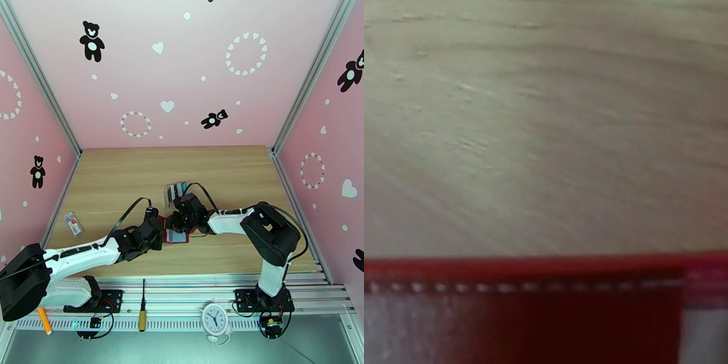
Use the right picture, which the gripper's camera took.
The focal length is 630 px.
Q: pixel x=605, y=210 vs pixel x=406, y=124, which is further away
Reply in plain English.
A: It would be pixel x=406, y=124.
Q: Where along the depth axis is pixel x=378, y=72, counting from the camera in mm? Reply in plain English.
A: Pixel x=378, y=72 sits about 196 millimeters away.
Q: distance from pixel x=691, y=197 to pixel x=378, y=72 in mm? Reply in plain English.
A: Somewhere around 128 millimeters.
Q: Work out how far pixel x=691, y=197 is from the camera's viewpoint. (Unit: mm) Reply in plain English.
A: The camera is 102 millimeters from pixel x=691, y=197.
Q: is pixel x=434, y=288 nearer to camera compared to pixel x=423, y=17
(yes/no)
A: Yes.
Q: From the camera, how far is pixel x=430, y=314 in mm? Reply in plain English.
A: 80 millimeters or so.
Q: how far is it pixel x=434, y=288 to pixel x=423, y=17
(Unit: mm) Reply in plain English.
A: Just about 105 millimeters.
